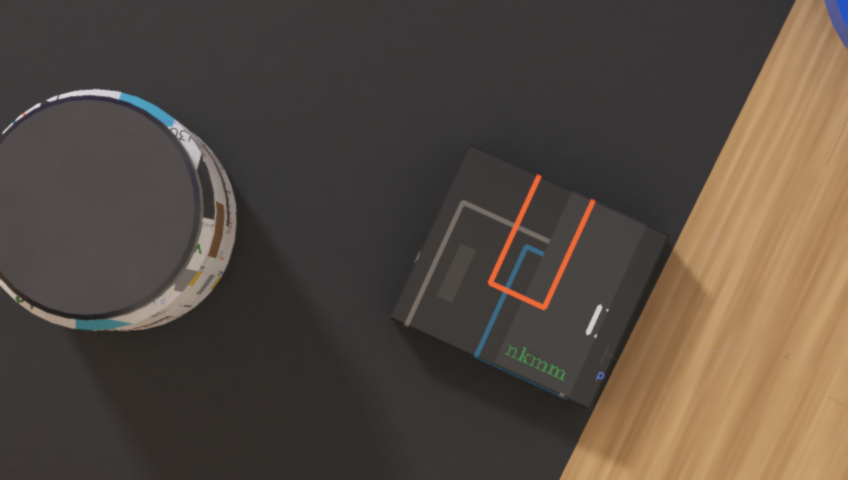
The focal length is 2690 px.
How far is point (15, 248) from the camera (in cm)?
96.2
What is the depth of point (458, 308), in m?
1.05
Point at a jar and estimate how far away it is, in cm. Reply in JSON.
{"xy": [110, 213], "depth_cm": 96.2}
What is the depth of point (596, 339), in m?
1.05
